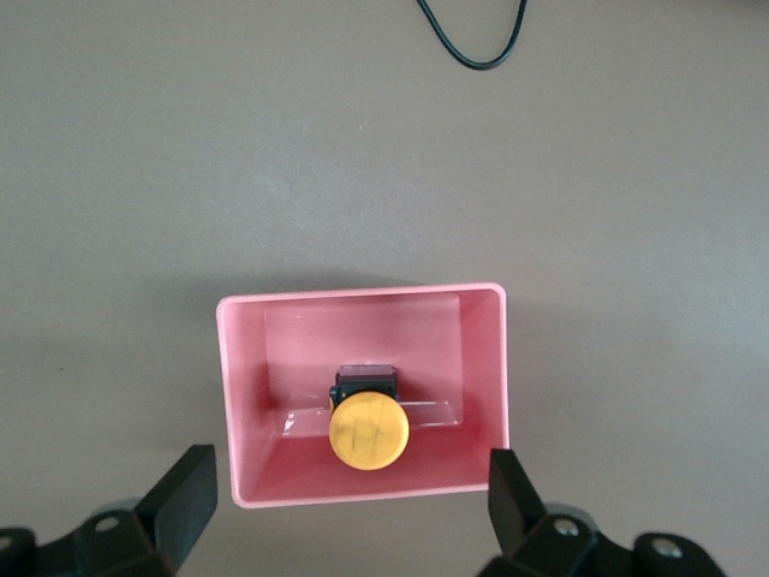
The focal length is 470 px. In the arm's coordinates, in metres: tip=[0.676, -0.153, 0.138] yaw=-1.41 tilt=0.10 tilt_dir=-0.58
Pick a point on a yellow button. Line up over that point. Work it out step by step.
Yellow button: at (369, 423)
Going straight down, the gripper lands at: (355, 410)
Error right in the image ≈ 0.006 m
Error up in the image ≈ -0.006 m
Image right, in the arm's axes = (cos(yaw), sin(yaw)) = (cos(-1.41), sin(-1.41)) = (0.160, -0.987)
Image up, in the arm's axes = (-sin(yaw), cos(yaw)) = (0.987, 0.160)
Move = error right × image right + error up × image up = 0.006 × (0.160, -0.987) + (-0.006) × (0.987, 0.160) = (-0.005, -0.007) m
Goal = tip + move = (0.676, -0.153) + (-0.005, -0.007) = (0.671, -0.160) m
Distance to move = √((-0.005)² + (-0.007)²) = 0.009 m
Lined up before the move (within 0.02 m)? 0.009 < 0.02, so yes
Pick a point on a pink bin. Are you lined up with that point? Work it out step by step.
Pink bin: at (284, 343)
Going straight down, the gripper lands at: (355, 410)
Error right in the image ≈ -0.045 m
Error up in the image ≈ 0.021 m
Image right, in the arm's axes = (cos(yaw), sin(yaw)) = (cos(-1.41), sin(-1.41)) = (0.160, -0.987)
Image up, in the arm's axes = (-sin(yaw), cos(yaw)) = (0.987, 0.160)
Move = error right × image right + error up × image up = -0.045 × (0.160, -0.987) + 0.021 × (0.987, 0.160) = (0.014, 0.048) m
Goal = tip + move = (0.676, -0.153) + (0.014, 0.048) = (0.690, -0.105) m
Distance to move = √(0.014² + 0.048²) = 0.050 m
Lined up (within 0.02 m)? 0.050 ≥ 0.02, so no
